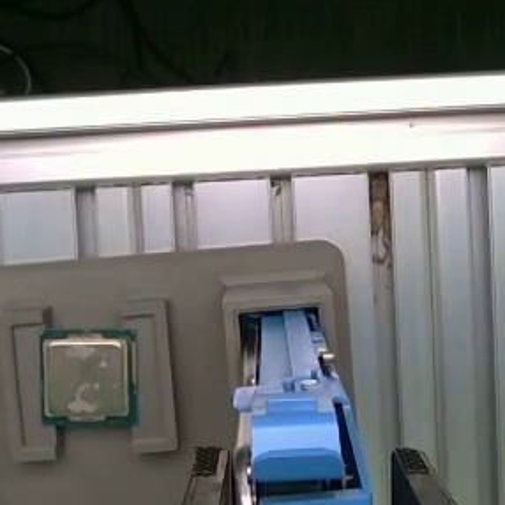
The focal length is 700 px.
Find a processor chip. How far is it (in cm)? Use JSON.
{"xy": [85, 364], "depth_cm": 26.5}
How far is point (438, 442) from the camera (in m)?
0.289
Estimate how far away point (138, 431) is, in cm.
27.1
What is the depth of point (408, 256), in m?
0.287
